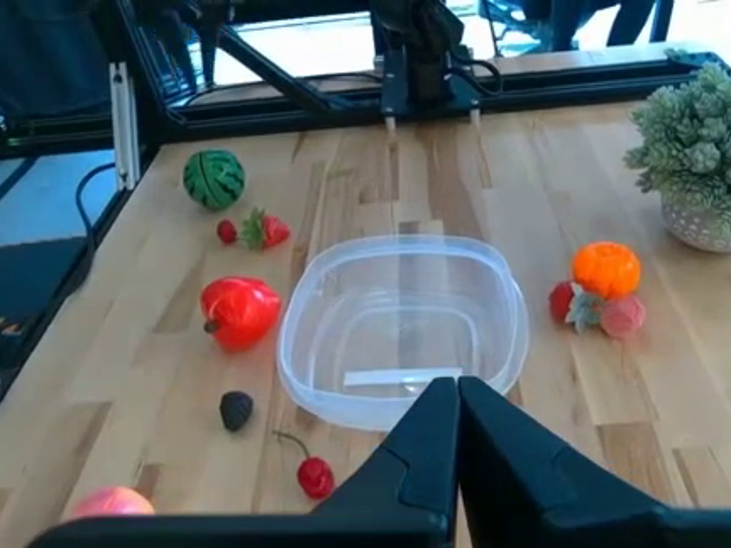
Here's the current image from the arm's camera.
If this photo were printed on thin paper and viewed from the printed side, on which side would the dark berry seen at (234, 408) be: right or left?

Left.

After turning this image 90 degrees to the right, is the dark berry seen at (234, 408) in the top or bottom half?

Top.

